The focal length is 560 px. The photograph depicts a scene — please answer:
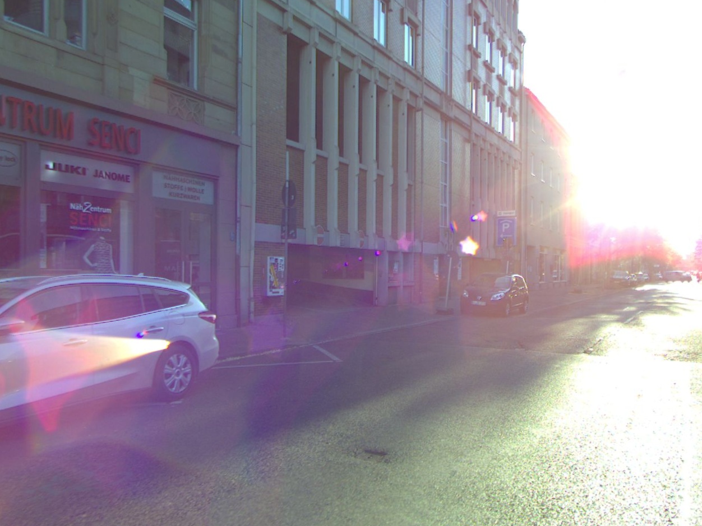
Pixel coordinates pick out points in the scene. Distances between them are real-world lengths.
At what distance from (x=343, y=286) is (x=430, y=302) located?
369 cm

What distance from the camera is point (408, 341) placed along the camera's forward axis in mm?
11581

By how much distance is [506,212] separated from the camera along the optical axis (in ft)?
106

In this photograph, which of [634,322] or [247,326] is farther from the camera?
[634,322]

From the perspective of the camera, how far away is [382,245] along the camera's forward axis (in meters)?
20.9

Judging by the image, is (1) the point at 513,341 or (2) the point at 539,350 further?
(1) the point at 513,341

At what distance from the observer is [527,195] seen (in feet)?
127

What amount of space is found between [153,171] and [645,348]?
10531mm

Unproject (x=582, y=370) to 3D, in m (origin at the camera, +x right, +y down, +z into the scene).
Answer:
(3.31, 1.49, 8.28)

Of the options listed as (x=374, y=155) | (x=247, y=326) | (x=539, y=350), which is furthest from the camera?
(x=374, y=155)

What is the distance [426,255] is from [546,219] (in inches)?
909

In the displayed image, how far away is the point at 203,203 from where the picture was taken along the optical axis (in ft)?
42.1

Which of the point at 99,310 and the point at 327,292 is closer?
the point at 99,310

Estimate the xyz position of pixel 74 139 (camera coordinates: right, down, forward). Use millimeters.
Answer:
(-5076, -2182, 9877)

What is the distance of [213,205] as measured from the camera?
43.1 feet

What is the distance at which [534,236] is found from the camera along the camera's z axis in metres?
40.5

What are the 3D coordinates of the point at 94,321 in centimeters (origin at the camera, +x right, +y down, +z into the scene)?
(-261, 57, 547)

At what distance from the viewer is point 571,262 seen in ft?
175

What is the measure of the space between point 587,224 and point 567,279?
7.23 meters

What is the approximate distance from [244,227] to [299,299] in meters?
6.50

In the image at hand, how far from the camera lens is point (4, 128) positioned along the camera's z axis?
8.78 m

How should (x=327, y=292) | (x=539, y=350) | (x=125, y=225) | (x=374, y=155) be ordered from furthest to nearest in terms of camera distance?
1. (x=327, y=292)
2. (x=374, y=155)
3. (x=125, y=225)
4. (x=539, y=350)

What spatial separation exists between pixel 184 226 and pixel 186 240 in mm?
2139
